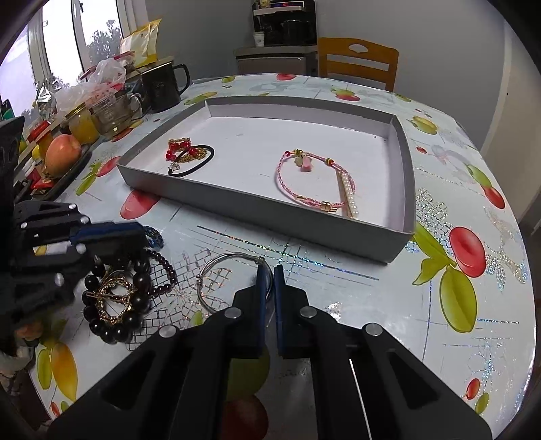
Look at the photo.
[INFO] depth reading for pixel (359, 90) (cm): 38.8
[INFO] depth reading for the black mug @ (166, 86) (cm): 36.9
[INFO] depth reading for the wooden chair @ (358, 61) (cm): 73.9
[INFO] depth reading for pixel (253, 81) (cm): 46.6
[INFO] depth reading for the grey tray @ (270, 220) (cm): 14.3
